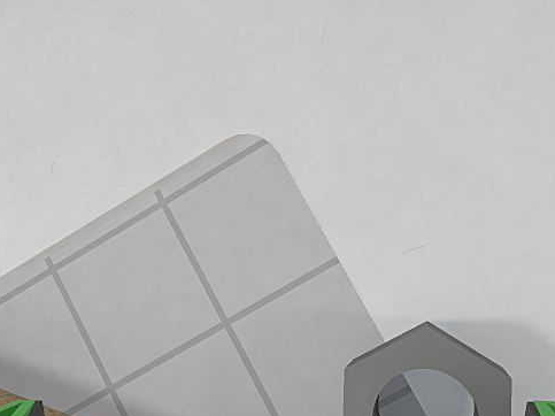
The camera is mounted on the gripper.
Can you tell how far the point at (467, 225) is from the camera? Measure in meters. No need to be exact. 0.18
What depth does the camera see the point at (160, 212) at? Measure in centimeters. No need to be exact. 20
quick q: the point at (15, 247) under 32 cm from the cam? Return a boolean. True
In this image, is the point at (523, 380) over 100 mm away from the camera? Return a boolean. True
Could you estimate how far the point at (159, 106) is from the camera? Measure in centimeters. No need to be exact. 20
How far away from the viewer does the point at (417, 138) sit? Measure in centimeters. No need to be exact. 19
